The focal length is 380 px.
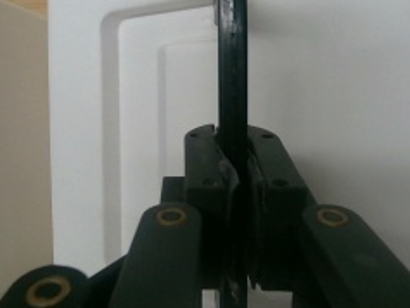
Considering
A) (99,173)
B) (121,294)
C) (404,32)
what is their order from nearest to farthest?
(121,294) → (404,32) → (99,173)

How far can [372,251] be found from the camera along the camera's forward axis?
64 mm

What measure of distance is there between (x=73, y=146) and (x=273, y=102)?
11.8 centimetres

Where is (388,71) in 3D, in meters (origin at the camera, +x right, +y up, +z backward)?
(0.076, 0.034, -0.155)

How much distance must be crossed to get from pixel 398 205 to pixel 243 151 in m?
0.100

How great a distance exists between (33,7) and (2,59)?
98 millimetres

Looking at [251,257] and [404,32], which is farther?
[404,32]

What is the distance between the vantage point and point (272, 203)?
7.6cm

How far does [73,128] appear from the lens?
8.50 inches

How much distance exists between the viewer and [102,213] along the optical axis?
0.696 feet

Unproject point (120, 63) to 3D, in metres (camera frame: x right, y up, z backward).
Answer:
(-0.048, 0.051, -0.208)

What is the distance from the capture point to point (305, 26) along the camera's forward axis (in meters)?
0.167

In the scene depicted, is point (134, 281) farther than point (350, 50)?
No

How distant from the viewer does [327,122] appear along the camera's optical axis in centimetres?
16.8

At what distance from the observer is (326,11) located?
6.44 inches

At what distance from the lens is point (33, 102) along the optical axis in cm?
27.5

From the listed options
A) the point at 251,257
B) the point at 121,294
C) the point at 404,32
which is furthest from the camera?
the point at 404,32

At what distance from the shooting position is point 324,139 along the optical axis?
0.555 ft

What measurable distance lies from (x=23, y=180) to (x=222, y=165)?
0.214 m

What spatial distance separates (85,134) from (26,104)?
8.6 cm

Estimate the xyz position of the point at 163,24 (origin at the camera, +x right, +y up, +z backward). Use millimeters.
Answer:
(-22, 69, -196)

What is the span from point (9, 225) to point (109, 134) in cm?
10.0

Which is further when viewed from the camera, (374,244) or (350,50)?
(350,50)
